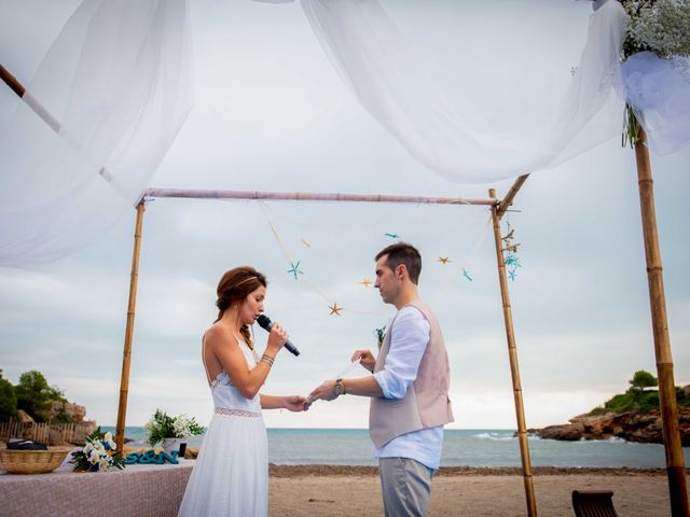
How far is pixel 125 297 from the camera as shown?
582 cm

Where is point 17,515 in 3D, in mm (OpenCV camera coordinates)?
(-1372, 1078, 2254)

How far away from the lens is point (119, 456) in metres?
2.87

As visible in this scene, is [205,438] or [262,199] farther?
[262,199]

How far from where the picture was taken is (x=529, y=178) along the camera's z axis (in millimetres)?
4914

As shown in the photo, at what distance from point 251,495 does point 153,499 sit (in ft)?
2.12

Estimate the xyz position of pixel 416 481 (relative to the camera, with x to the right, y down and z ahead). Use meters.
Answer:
(0.32, 0.99, 2.37)

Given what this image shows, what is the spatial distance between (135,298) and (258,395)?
2800 millimetres

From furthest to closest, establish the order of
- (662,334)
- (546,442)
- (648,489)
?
(546,442) > (648,489) > (662,334)

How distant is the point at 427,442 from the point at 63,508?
5.44 ft

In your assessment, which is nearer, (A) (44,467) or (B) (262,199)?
(A) (44,467)

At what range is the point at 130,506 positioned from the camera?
269 cm

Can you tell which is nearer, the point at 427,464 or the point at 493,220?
the point at 427,464

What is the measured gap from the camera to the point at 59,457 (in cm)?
263

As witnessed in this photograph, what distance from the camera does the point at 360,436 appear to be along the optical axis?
50750 mm

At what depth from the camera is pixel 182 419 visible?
158 inches

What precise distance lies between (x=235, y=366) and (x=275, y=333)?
25cm

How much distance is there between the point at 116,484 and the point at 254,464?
2.24ft

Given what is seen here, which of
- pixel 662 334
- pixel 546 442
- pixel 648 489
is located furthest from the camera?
pixel 546 442

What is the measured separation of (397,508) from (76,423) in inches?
1662

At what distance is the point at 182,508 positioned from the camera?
101 inches

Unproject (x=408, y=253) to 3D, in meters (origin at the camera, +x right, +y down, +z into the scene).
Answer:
(0.34, -0.03, 2.88)

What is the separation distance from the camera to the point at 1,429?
79.3 feet
